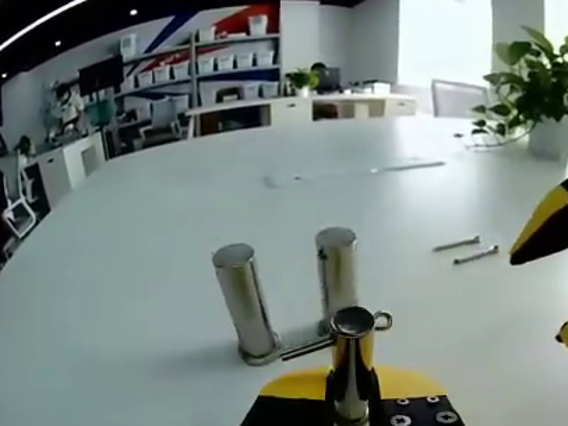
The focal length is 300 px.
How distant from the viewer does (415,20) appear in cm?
311.7

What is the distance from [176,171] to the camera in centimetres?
53.7

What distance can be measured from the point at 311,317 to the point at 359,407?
0.08 m

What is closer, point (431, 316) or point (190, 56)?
point (431, 316)

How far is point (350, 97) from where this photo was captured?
2988 millimetres

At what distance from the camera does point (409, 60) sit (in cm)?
345.1

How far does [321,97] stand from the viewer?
289.2cm

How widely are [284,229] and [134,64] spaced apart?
5.40m

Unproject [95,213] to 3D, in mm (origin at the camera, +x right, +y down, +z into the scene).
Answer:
(-299, -7, 397)

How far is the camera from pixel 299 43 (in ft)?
14.89

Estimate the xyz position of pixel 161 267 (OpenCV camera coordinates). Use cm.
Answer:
(-11.0, 4.5, 24.3)

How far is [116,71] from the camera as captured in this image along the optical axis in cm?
284.5

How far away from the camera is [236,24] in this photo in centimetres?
435.1

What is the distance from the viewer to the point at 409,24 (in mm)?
3242

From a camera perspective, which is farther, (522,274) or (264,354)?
(522,274)

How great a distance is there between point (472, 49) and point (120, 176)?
3347 mm

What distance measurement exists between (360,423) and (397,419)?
0.06m

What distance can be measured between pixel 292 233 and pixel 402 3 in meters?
4.56

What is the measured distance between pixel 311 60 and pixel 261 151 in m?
4.80

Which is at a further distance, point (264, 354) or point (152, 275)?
point (152, 275)

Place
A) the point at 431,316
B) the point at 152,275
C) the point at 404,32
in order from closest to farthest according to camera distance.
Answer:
the point at 431,316
the point at 152,275
the point at 404,32

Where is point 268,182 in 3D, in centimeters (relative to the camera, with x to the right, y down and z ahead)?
(-2.2, -4.3, 41.3)

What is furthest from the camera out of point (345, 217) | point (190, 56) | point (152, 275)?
point (190, 56)
